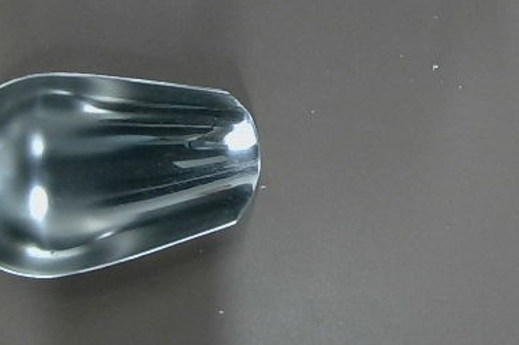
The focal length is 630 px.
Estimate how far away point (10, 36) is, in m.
0.338
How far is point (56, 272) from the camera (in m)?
0.304
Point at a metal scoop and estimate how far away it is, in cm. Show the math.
Pixel: (70, 173)
Edges: (73, 74), (73, 273)
Size in pixels = 273 − 74 = 199 px
Physical size ≈ 9.7 cm
Distance = focal length × physical size / size in pixels = 630 × 9.7 / 199 = 30.7 cm
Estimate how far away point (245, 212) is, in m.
0.341
